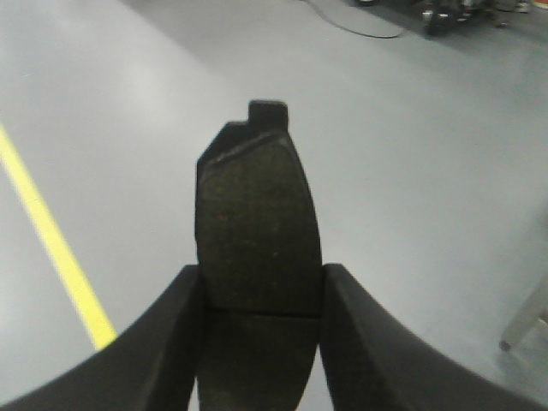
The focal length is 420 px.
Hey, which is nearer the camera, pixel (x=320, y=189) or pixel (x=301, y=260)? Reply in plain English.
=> Pixel (x=301, y=260) sits closer.
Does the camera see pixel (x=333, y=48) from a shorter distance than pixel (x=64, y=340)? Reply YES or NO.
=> NO.
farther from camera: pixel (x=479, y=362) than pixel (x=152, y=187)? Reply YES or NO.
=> NO.
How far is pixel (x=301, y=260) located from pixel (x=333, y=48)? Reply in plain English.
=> I get 7.7 ft.
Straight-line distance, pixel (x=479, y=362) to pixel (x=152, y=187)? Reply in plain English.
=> roughly 3.9 ft
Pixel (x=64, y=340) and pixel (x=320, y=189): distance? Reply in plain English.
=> It's about 3.1 ft.
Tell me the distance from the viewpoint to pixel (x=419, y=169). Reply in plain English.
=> I'd estimate 5.3 ft.
